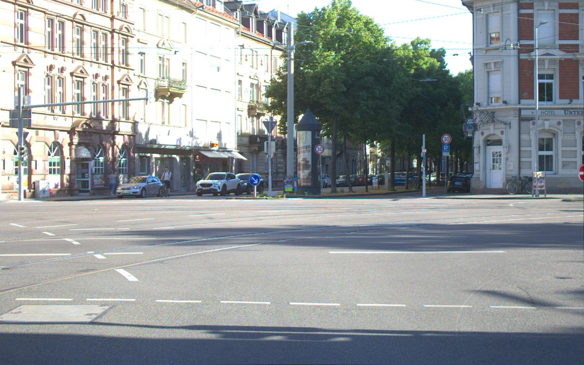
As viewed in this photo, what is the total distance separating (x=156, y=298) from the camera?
1105cm

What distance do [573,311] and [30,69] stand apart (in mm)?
54820

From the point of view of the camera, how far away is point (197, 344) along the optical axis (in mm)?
8612

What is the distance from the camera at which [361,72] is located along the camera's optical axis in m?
68.7

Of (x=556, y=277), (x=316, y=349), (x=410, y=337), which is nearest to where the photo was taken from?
(x=316, y=349)

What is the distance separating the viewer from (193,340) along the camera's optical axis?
28.5 feet

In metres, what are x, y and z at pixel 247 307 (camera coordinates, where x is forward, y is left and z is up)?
(10.48, 0.43, -1.29)

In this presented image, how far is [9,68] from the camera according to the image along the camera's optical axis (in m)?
59.1

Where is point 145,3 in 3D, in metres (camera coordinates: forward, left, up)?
(76.94, 10.64, 12.86)

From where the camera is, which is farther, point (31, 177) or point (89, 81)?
point (89, 81)

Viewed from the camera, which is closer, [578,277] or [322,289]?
[322,289]

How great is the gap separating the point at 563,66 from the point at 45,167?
101 ft

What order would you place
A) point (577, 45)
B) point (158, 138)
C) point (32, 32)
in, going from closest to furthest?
point (577, 45) < point (32, 32) < point (158, 138)

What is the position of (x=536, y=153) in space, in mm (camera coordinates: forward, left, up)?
(57523, -13611, 1373)

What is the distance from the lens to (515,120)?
57.9m

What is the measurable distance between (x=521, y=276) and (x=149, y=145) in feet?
212

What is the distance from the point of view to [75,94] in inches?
2646

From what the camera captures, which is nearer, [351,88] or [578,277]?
[578,277]

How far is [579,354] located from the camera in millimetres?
8349

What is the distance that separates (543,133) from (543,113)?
42.4 inches

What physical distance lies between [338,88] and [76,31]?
56.7 ft

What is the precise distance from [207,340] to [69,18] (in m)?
60.3

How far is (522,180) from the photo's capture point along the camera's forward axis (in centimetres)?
5704
